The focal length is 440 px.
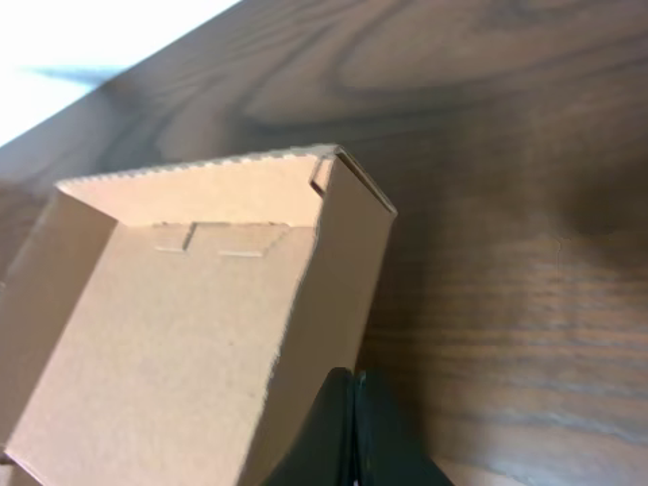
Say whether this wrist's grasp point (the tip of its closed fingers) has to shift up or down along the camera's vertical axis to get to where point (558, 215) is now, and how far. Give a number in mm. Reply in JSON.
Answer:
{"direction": "up", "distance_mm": 46}

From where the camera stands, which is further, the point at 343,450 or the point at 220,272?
the point at 220,272

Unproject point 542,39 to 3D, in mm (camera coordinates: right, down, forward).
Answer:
(102, -95, 196)

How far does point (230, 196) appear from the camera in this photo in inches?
7.19

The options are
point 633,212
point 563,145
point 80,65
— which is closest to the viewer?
point 633,212

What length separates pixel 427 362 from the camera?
203mm

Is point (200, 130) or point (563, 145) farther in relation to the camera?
point (200, 130)

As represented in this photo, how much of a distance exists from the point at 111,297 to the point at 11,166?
20.55 inches

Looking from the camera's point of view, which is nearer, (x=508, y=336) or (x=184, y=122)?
(x=508, y=336)

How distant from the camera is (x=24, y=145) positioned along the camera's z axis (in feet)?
2.005

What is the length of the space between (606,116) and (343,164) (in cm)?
12.1

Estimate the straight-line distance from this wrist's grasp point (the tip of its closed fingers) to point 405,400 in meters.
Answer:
0.123

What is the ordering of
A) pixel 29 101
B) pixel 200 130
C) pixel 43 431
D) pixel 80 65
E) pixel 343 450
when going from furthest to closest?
pixel 29 101 > pixel 80 65 > pixel 200 130 > pixel 43 431 > pixel 343 450

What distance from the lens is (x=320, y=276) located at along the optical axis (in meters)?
0.131

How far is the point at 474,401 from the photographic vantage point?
0.609ft

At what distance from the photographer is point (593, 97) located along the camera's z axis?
0.178 meters

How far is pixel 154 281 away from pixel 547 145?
195mm

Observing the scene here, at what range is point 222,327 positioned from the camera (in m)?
0.185

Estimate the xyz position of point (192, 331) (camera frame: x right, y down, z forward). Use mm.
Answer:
(-57, 38, 193)

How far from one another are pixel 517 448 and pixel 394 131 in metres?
0.164

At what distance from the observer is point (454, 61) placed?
0.223 metres

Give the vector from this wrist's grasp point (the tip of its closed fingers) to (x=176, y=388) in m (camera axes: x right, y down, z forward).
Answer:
(-0.066, 0.025, 0.089)

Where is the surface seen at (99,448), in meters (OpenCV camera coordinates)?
(-0.095, 0.088, 0.191)

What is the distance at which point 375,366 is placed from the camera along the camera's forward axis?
0.718 feet

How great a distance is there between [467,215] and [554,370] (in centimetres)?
7.7

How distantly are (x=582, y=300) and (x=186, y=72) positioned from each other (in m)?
0.356

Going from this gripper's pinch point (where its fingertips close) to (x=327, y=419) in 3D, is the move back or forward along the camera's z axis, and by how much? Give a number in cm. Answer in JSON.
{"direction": "back", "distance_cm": 2.3}
